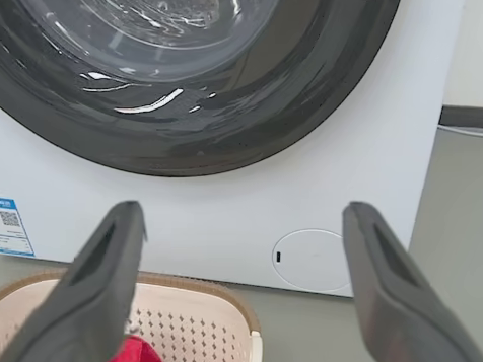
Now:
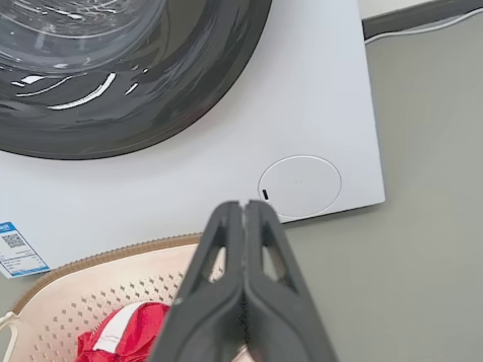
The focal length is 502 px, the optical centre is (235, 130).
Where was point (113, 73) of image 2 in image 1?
[179, 89]
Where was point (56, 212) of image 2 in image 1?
[61, 205]
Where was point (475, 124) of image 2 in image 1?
out of view
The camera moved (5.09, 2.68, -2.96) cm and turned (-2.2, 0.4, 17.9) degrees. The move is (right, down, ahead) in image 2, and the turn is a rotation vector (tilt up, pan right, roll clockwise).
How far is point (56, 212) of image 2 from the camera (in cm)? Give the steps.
In image 1: (61, 205)
Lens distortion: small
With the camera's turn undone = (61, 205) rotated by (2.2, -0.4, -17.9) degrees = (87, 236)
Parallax in x = 87 - 56 = 31 px
Pixels from centre = 87 - 235 = -148 px
Depth = (focal length · move right - pixels from centre · move ahead) / parallax = (502 · 5.09 - (-148) · (-2.96)) / 31 = (2555.18 - 438.08) / 31 = 2117.1 / 31 = 68.3 cm
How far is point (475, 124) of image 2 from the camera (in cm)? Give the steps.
In image 1: out of view, so can't triangulate
Estimated depth ≈ 75.0 cm
